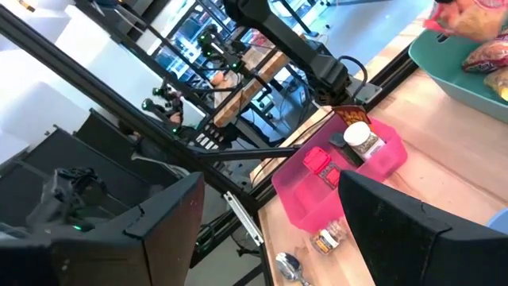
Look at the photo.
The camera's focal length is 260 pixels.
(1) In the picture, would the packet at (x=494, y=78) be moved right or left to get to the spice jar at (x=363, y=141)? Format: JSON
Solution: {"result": "left"}
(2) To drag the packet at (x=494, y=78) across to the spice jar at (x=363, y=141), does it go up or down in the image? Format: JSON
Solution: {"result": "down"}
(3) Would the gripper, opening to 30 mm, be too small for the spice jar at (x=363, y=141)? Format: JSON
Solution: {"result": true}
